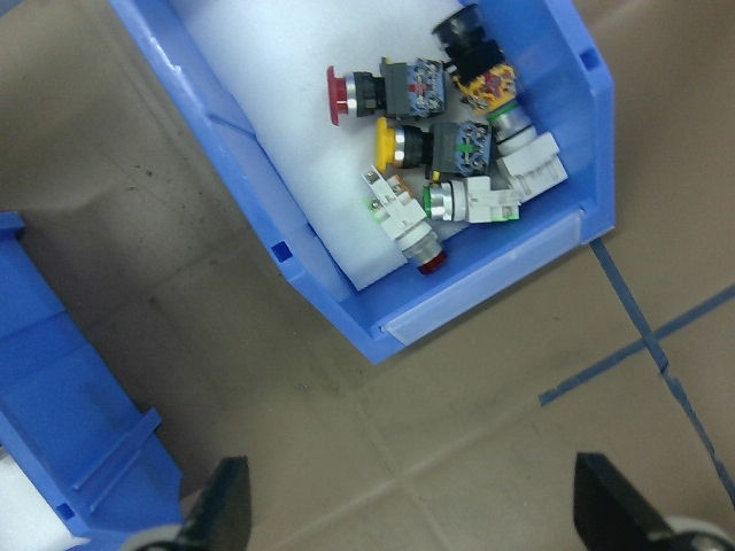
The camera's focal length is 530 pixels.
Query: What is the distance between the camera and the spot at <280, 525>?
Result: 457 millimeters, roughly.
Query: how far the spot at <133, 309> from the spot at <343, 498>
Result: Looks like 235 millimeters.
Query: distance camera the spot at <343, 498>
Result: 453 millimeters from the camera.
